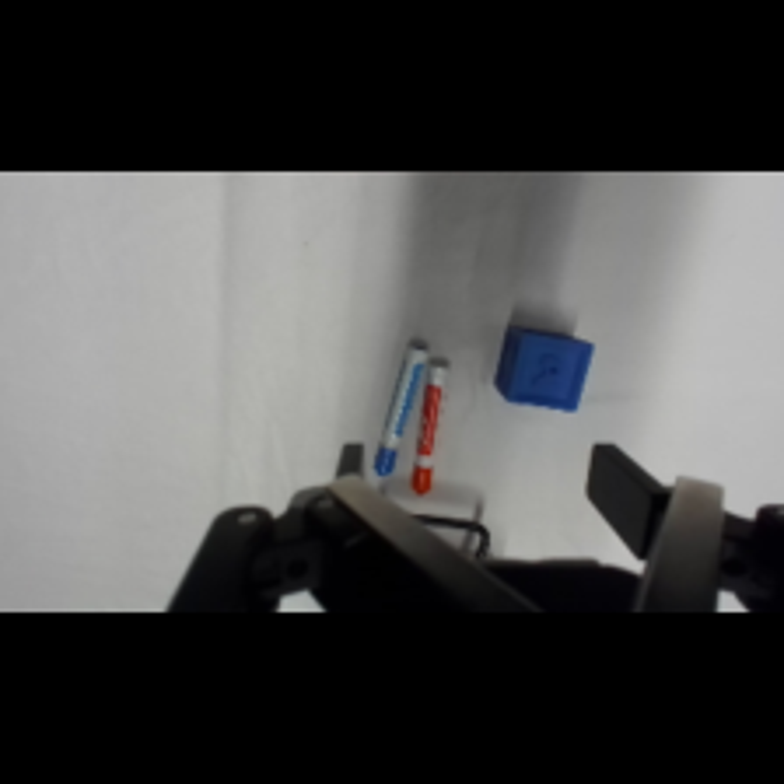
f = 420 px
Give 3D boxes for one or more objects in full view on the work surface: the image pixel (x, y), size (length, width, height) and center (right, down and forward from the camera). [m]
blue cube: [537, 369]; [0.061, 0.057, 0.055]; [0.117, -0.021, 0.343] m

